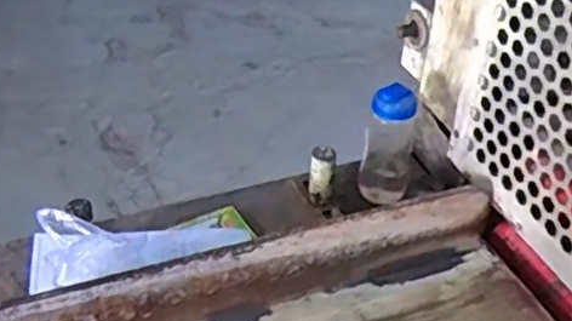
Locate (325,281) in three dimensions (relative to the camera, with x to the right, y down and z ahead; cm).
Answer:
(5.0, 15.6, 102.1)

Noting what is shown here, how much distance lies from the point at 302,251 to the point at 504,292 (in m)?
0.28

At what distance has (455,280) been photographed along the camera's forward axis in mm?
1057

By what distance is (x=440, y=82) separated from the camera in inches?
44.68

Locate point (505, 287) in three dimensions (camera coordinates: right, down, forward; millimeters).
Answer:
(286, 165, 1049)

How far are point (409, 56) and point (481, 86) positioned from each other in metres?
0.20

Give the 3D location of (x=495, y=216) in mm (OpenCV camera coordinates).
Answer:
(292, 77, 1118)

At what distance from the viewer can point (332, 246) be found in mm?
980

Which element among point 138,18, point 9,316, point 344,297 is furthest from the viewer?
point 138,18

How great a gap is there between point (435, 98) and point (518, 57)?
0.22 meters

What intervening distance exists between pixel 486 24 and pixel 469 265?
32.6 cm

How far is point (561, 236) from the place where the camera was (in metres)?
0.94

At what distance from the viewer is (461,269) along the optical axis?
3.526 feet

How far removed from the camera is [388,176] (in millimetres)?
1142

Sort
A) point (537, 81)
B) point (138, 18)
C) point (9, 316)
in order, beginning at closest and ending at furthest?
point (9, 316)
point (537, 81)
point (138, 18)

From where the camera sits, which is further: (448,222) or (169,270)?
(448,222)

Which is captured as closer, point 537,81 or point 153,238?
point 537,81

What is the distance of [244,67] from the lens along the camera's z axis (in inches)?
110.58

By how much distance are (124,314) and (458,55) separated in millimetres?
559

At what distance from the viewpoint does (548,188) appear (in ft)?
3.13

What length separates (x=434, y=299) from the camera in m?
1.03

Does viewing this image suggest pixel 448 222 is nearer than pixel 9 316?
No

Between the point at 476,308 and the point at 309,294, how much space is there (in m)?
0.21
